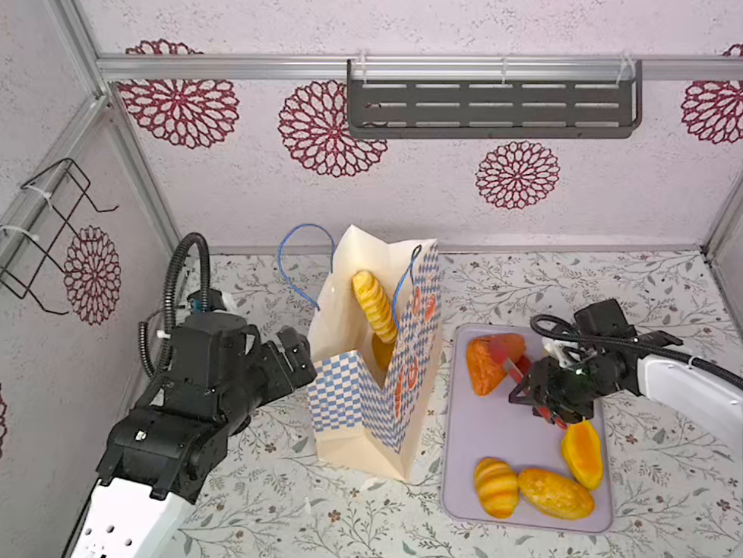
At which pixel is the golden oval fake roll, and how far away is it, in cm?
(553, 495), 84.3 cm
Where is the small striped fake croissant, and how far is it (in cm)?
(497, 484), 86.7 cm
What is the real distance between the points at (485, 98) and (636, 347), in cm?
49.6
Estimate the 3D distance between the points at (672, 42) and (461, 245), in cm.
56.0
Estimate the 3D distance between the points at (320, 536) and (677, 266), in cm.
90.3
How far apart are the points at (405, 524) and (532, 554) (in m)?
0.195
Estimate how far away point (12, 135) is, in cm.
77.7
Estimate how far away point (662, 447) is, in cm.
95.1
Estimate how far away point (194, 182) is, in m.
1.139
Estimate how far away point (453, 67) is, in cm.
93.3
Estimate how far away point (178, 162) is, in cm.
110.4
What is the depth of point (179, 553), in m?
0.840
